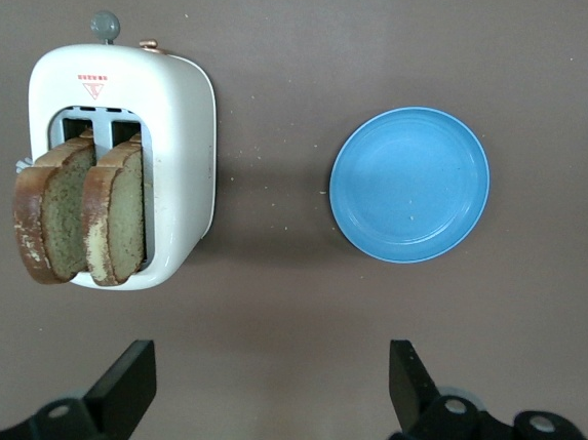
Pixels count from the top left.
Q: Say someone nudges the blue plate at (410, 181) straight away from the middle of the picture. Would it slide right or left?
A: right
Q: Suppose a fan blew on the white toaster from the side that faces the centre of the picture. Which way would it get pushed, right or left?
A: left
